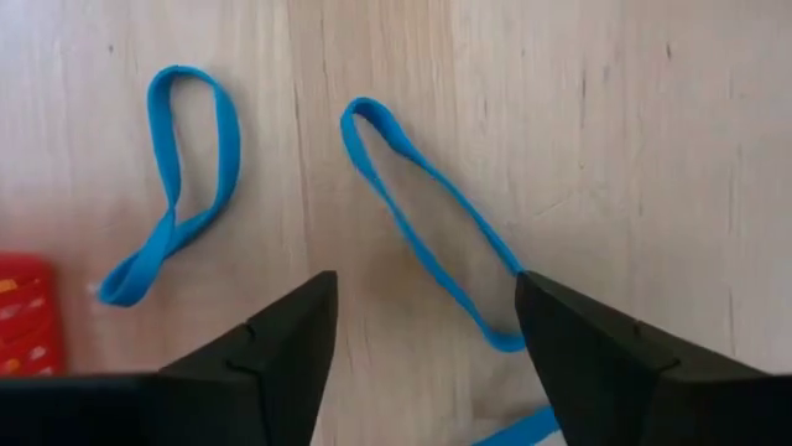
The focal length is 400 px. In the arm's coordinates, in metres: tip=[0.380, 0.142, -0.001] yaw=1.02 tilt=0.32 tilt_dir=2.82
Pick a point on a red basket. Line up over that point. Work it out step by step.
Red basket: pixel (31, 342)
Spot straight below the gripper: (432, 285)
Gap right in the picture ≈ -0.111 m
Gap up in the picture ≈ -0.016 m
Picture right, in the arm's axes = (cos(yaw), sin(yaw)) = (cos(1.02), sin(1.02)) = (0.523, 0.852)
Picture up, in the arm's axes = (-sin(yaw), cos(yaw)) = (-0.852, 0.523)
Move = gap right × picture right + gap up × picture up = -0.111 × (0.523, 0.852) + (-0.016) × (-0.852, 0.523) = (-0.044, -0.103) m
Target = tip + move = (0.380, 0.142) + (-0.044, -0.103) = (0.336, 0.039) m
Distance to move = √((-0.044)² + (-0.103)²) = 0.112 m
Already lined up (within 0.02 m)? 0.112 ≥ 0.02, so no
